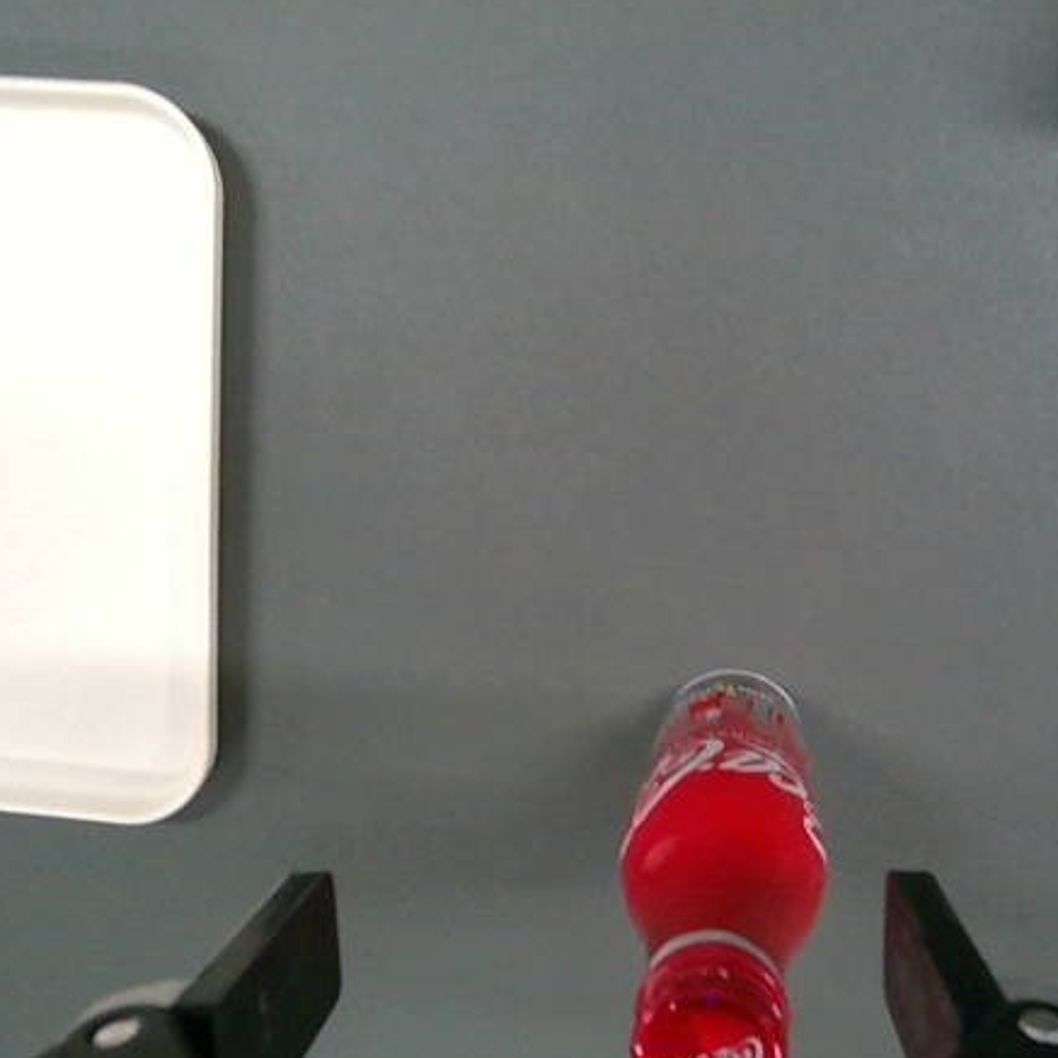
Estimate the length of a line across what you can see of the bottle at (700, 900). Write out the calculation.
Physical span: about 4.8 cm
Edges: (625, 900), (824, 900)
Apparent span = 824 - 625 = 199 px
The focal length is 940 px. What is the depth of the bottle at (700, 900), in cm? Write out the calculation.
Distance = focal length * physical span / apparent span = 940 * 4.8 / 199 = 22.7 cm
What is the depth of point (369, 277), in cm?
33.1
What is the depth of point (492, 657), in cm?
34.6
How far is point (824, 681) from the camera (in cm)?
33.8
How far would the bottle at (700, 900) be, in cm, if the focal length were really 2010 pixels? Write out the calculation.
Distance = focal length * physical span / apparent span = 2010 * 4.8 / 199 = 48.5 cm
